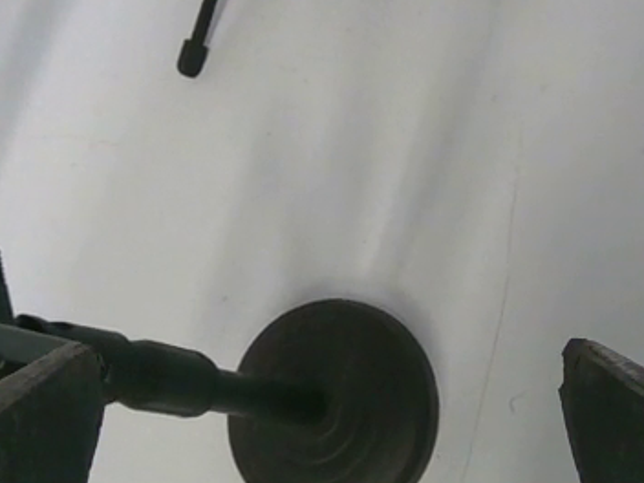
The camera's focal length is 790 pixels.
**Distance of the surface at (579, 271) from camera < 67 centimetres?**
Yes

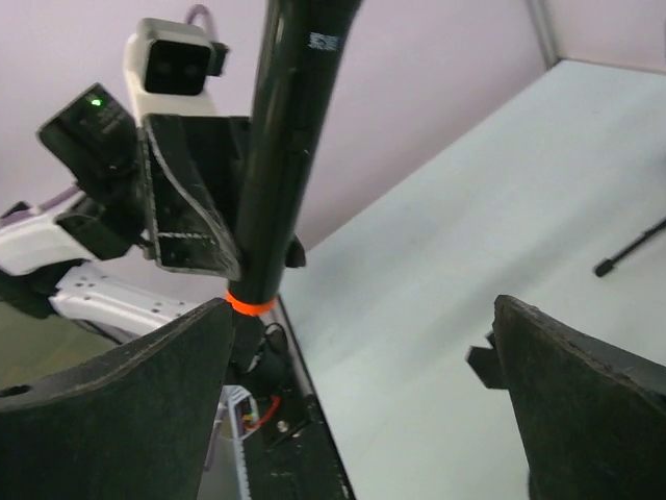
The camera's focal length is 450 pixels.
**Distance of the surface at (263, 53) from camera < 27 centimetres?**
Yes

